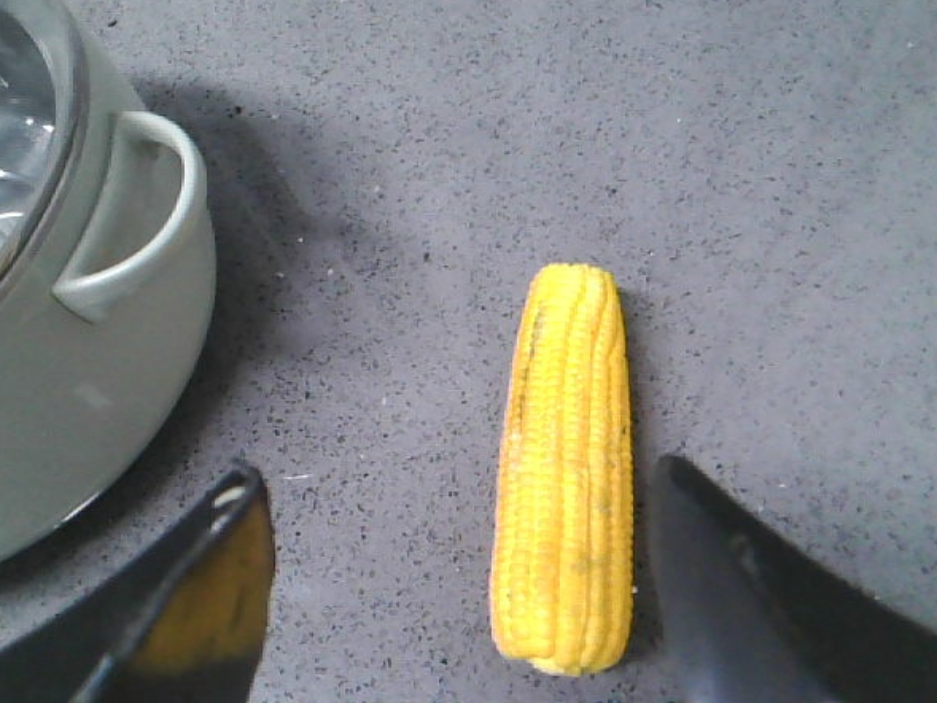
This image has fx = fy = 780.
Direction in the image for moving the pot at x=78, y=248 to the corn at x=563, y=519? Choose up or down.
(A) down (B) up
A

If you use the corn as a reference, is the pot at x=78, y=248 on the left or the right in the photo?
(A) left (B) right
A

